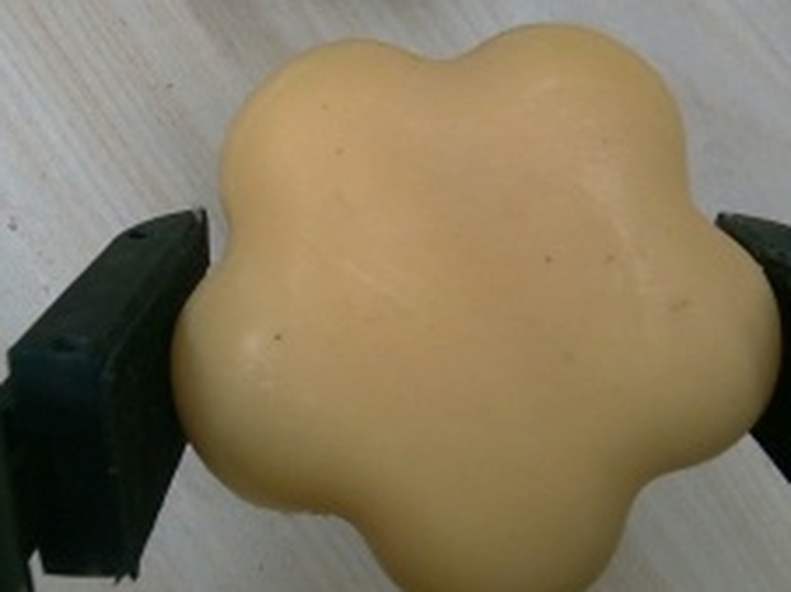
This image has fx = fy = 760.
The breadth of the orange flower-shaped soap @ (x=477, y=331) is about 5.8 centimetres.
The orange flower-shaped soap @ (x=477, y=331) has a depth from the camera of 7.1 centimetres.
